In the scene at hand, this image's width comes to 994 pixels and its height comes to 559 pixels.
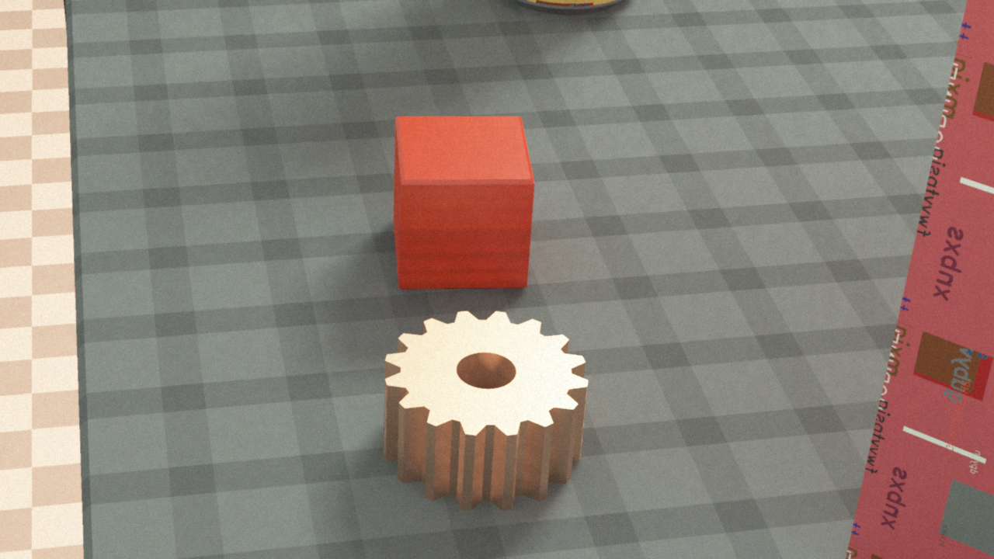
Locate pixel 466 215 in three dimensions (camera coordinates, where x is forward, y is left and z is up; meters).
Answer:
(0.449, 0.008, 0.016)

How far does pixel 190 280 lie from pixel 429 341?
8.2cm

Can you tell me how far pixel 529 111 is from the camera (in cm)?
53.9

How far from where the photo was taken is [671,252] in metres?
0.481

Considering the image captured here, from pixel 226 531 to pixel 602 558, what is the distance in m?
0.080

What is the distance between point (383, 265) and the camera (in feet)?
1.541

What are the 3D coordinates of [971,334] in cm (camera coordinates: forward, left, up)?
(34.0, -8.9, -1.0)

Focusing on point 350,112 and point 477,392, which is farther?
point 350,112

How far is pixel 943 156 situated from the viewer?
1.070 ft

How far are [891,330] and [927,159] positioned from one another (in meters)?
0.089

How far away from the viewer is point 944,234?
33.3cm

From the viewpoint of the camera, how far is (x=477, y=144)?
1.503ft

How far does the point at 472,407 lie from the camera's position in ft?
1.279

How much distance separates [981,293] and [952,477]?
0.043 meters

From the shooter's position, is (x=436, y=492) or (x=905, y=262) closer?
(x=436, y=492)

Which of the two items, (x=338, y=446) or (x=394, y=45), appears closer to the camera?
(x=338, y=446)

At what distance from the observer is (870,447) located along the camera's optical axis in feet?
1.200
